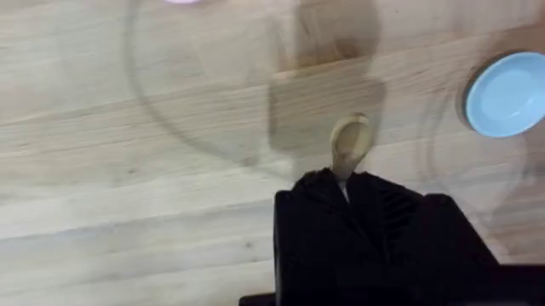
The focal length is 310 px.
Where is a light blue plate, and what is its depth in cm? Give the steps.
Pixel: (509, 93)
Edge pixels: (501, 54), (501, 137)
Size in the image = 137 - 54 = 83 px
Physical size: about 8.0 cm
Depth = focal length * physical size / size in the image = 310 * 8.0 / 83 = 29.9 cm
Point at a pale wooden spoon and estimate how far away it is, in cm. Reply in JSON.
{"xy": [349, 145], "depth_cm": 20.2}
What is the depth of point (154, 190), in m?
0.343
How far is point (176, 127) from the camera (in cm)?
30.8
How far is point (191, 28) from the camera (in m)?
0.264
